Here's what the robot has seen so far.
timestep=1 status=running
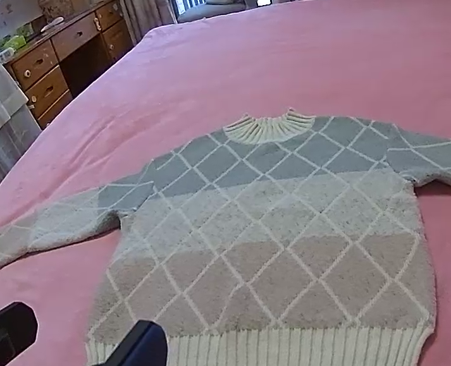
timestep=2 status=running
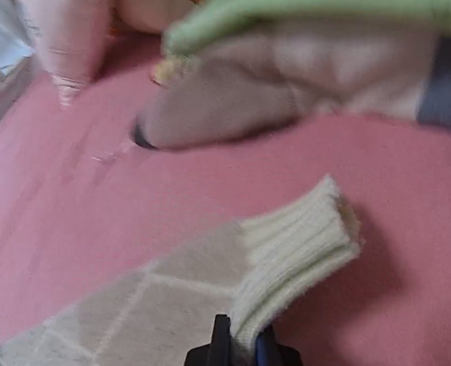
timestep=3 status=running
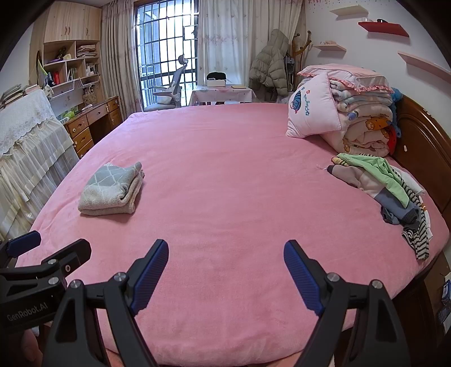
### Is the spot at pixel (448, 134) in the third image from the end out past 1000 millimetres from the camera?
No.

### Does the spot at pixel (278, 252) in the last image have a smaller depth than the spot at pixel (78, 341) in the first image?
Yes.

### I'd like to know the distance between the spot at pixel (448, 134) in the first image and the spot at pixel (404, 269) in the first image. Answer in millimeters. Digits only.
310

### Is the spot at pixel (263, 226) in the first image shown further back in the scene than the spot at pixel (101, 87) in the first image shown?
No.

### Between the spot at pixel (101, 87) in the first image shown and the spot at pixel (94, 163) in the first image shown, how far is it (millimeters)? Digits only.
488

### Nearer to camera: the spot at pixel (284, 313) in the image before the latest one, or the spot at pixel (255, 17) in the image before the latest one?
spot at pixel (284, 313) in the image before the latest one

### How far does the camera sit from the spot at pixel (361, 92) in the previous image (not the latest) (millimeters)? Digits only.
217

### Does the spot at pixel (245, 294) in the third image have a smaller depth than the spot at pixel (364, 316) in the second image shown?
No.

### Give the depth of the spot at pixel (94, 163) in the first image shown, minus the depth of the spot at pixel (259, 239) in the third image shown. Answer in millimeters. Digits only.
416

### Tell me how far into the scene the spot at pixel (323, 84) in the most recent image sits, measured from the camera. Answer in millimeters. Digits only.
683

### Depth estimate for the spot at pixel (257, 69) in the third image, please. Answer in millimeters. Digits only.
1714

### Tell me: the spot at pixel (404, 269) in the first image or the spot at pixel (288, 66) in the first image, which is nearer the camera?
spot at pixel (404, 269) in the first image

